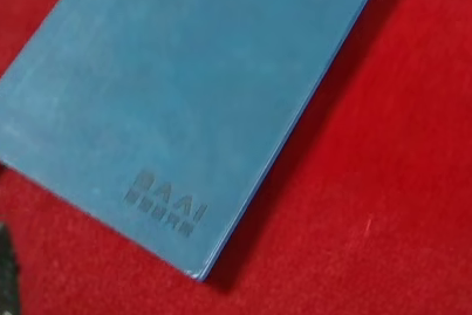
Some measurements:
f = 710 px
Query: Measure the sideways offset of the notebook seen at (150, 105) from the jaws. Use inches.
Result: Around 2.3in left.
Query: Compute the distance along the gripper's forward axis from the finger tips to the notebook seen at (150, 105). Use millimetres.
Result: Looks like 256mm.
